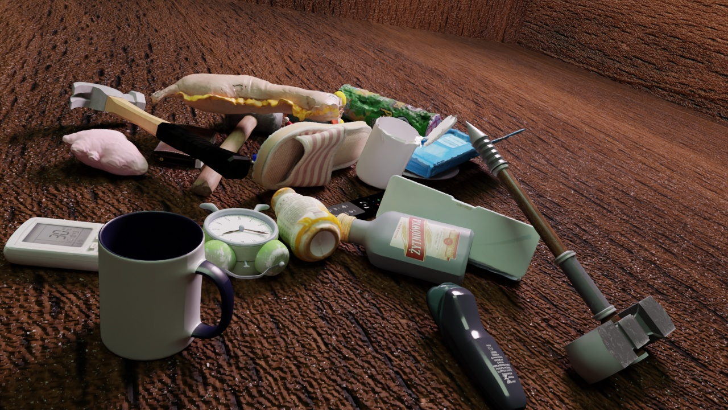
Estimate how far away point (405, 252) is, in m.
0.596
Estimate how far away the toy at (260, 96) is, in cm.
81.2
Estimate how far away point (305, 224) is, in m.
0.585
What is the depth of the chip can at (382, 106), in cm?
107.9
